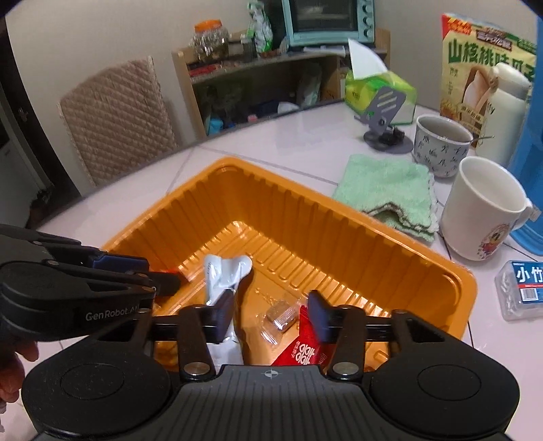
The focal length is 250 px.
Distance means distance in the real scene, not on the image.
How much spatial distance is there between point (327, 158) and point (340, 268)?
0.205m

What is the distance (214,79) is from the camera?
3.389ft

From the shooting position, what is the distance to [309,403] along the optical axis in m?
0.046

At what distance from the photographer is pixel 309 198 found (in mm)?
208

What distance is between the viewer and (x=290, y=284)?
0.231 meters

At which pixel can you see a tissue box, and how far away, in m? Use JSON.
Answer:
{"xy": [358, 93], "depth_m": 0.415}

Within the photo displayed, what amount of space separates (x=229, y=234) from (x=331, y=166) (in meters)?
0.176

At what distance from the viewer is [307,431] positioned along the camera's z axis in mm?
38

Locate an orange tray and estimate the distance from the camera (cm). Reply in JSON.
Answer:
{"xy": [400, 251], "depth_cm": 16.6}

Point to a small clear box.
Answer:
(523, 288)

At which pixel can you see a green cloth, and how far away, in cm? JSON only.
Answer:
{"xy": [387, 189], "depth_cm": 26.2}

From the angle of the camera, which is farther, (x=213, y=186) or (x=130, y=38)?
(x=130, y=38)

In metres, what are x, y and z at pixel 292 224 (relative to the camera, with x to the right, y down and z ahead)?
(0.019, -0.009, 0.235)

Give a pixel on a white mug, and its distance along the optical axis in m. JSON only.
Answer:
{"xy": [485, 210], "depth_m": 0.160}

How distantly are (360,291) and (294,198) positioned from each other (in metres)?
0.101

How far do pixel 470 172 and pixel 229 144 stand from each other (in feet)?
1.233

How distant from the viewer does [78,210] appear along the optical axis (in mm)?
380

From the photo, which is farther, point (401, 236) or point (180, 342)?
point (401, 236)

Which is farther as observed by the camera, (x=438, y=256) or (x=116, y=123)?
(x=116, y=123)

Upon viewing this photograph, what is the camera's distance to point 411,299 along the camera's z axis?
0.174 meters

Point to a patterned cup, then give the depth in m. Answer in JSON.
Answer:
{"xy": [441, 145], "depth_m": 0.256}

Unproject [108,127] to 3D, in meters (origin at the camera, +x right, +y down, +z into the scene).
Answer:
(-0.650, -0.426, 0.791)

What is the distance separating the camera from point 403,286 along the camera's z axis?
175mm
